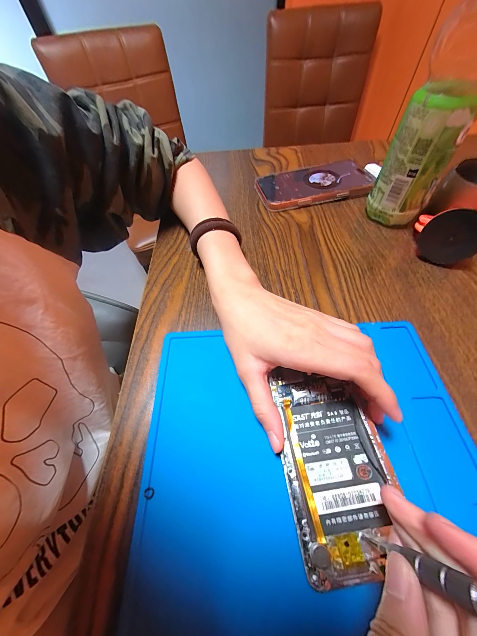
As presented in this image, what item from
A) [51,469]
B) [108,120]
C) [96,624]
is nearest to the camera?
[96,624]

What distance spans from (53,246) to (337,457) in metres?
0.305

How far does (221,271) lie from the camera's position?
0.707 feet

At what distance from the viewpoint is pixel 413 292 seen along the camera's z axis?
0.240m

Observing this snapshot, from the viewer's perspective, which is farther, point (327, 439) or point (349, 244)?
point (349, 244)

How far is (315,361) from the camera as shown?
0.498ft

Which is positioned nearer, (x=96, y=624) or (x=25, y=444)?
(x=96, y=624)

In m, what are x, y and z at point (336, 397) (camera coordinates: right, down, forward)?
(0.075, 0.061, 0.181)

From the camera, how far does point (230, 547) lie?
14.3cm

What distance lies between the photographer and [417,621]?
0.090m

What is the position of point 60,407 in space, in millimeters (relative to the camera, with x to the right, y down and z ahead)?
(-211, 106, 280)

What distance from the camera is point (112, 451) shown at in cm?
17.3

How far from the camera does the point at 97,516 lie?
15.3 cm

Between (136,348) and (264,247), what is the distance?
0.184 metres

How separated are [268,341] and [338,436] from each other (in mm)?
84

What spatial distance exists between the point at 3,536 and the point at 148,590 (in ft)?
0.518

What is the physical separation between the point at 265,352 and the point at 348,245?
19.6 centimetres

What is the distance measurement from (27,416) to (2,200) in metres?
0.205

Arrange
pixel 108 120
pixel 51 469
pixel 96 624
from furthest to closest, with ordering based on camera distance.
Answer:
pixel 51 469 → pixel 108 120 → pixel 96 624

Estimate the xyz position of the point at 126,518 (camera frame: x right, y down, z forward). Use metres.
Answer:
(-0.072, 0.129, 0.151)

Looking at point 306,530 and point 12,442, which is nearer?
point 306,530

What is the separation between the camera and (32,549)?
239 millimetres

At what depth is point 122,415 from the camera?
187mm
